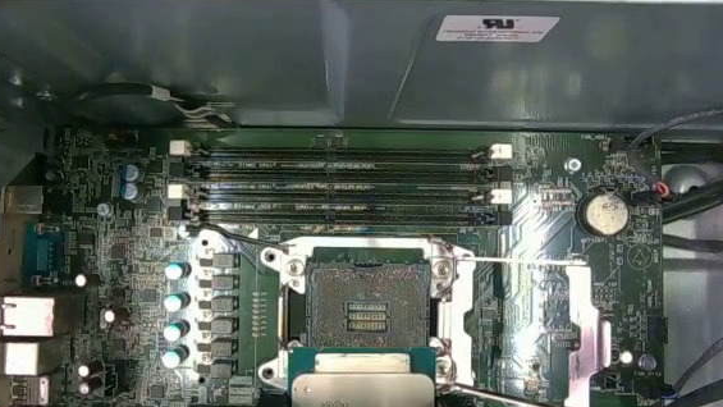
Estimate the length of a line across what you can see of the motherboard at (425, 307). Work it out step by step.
Physical span ≈ 30.4 cm
Endpoints: (3, 307), (660, 307)
Apparent span = 660 − 3 = 657 px
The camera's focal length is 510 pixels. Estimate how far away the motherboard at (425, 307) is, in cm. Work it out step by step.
Depth = focal length × physical span / apparent span = 510 × 30.4 / 657 = 23.6 cm
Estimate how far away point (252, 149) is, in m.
0.25
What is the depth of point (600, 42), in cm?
14.5
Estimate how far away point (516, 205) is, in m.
0.25
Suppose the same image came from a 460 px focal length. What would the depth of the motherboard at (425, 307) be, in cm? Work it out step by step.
Depth = focal length × physical span / apparent span = 460 × 30.4 / 657 = 21.3 cm
